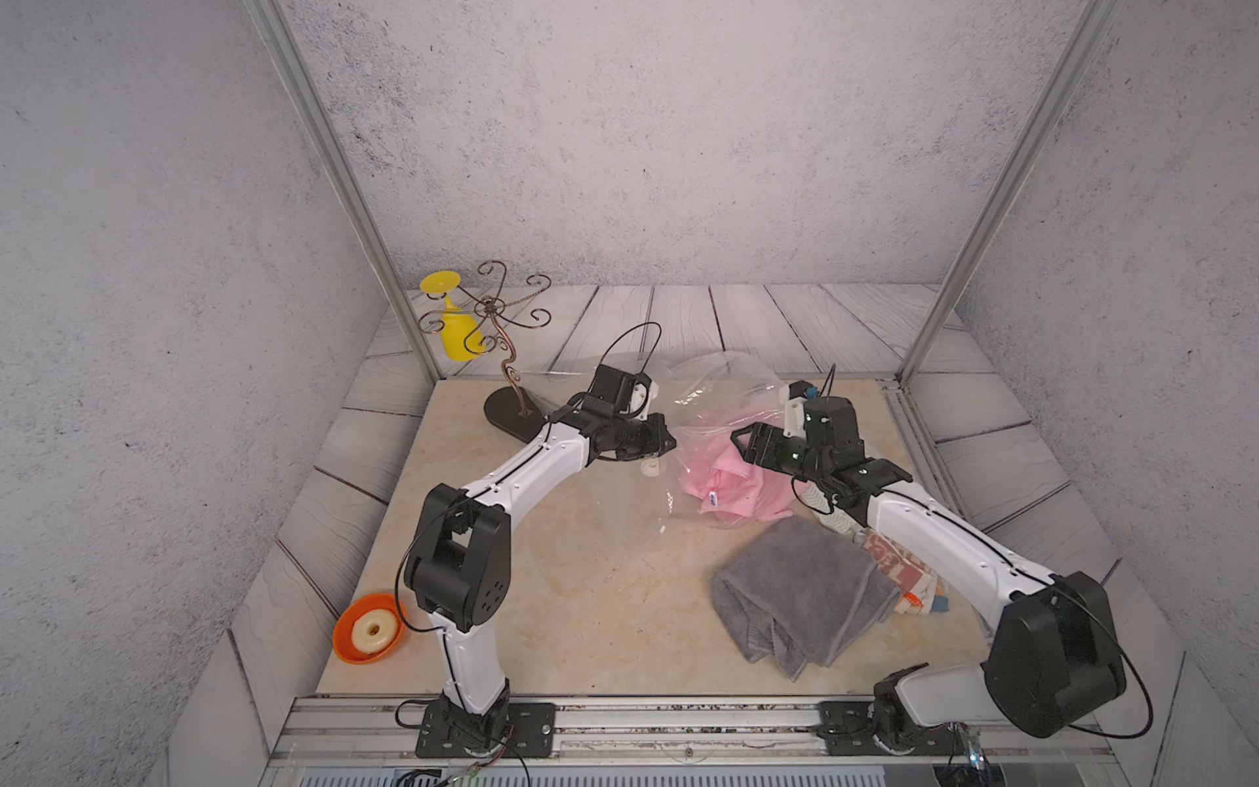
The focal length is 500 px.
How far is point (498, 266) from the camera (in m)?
0.972
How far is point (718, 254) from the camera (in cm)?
102.9
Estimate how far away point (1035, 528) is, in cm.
86.8
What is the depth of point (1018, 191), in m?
0.894
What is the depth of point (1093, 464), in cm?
75.5
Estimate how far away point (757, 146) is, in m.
0.868
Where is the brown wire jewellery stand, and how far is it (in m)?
(491, 306), 0.920 m
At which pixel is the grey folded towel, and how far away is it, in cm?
(798, 596), 83.4 cm
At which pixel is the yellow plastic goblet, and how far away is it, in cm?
(459, 330), 98.1 cm
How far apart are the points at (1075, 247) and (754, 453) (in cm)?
60.2
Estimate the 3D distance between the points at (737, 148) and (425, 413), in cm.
87.9
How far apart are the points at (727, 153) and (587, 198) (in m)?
0.267
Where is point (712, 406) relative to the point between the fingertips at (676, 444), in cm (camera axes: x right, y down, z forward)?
7.8, -7.0, 9.9
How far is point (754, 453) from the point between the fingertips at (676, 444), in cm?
16.5
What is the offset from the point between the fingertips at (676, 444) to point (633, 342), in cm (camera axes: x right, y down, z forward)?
-7.3, -16.3, -15.0
